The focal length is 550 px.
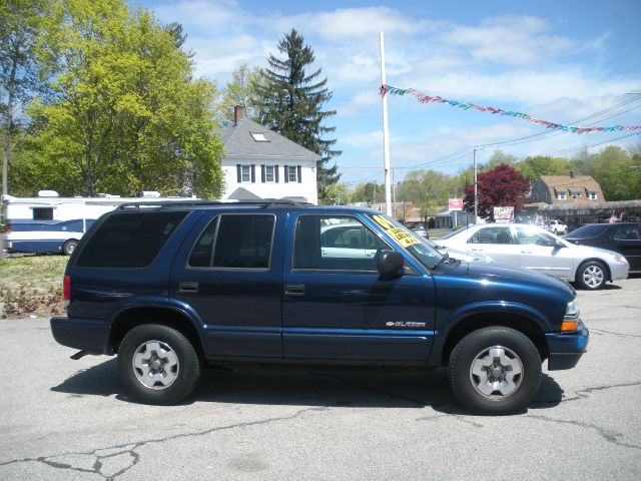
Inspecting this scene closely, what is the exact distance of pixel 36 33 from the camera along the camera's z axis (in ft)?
108

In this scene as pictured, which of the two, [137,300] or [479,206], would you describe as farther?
[479,206]

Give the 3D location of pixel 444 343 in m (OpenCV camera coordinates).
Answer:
(1.06, 0.88, 4.71)

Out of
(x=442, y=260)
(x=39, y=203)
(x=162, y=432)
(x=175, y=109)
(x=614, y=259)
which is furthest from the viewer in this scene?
(x=175, y=109)

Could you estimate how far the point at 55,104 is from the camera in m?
32.4

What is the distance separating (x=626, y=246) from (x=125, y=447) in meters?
13.5

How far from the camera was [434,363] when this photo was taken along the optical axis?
4.74 meters

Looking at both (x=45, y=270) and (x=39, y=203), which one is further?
(x=39, y=203)

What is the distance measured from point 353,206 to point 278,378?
214cm

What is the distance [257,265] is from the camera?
4914mm

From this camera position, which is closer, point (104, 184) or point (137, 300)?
point (137, 300)

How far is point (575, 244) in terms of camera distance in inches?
532

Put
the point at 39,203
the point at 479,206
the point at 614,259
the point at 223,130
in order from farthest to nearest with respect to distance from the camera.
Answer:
the point at 479,206 → the point at 223,130 → the point at 39,203 → the point at 614,259

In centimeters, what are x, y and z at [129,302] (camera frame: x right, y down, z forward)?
(-175, 56, 502)

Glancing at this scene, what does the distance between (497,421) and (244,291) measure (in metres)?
2.40

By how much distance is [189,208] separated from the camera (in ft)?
17.3

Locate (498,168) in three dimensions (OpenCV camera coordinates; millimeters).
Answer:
(20687, -8333, 63844)

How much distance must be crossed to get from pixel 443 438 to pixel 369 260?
5.10 ft

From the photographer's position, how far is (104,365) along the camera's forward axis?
6.51 metres

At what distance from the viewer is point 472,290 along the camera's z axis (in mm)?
4609

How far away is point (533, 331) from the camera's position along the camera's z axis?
482cm

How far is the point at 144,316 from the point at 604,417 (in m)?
4.15

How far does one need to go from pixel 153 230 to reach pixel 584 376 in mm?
4670
